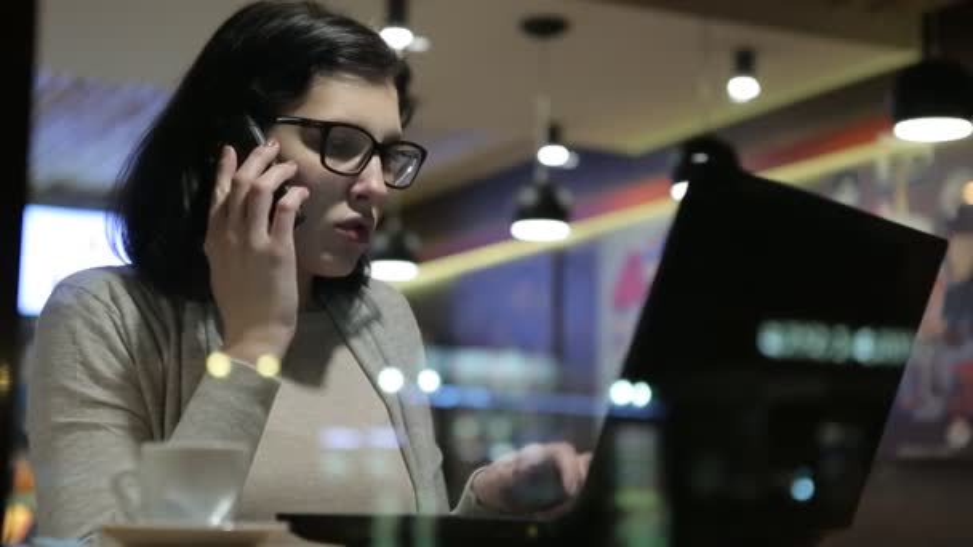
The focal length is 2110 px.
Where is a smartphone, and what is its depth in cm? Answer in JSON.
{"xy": [247, 144], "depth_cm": 200.7}
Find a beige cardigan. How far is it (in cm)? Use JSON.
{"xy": [170, 395], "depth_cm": 191.0}
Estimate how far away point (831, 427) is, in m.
1.754
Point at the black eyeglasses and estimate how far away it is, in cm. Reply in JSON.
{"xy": [360, 151], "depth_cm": 198.6}
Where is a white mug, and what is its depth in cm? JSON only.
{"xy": [183, 483], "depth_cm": 155.8}
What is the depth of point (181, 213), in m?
2.059
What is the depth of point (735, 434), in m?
1.647
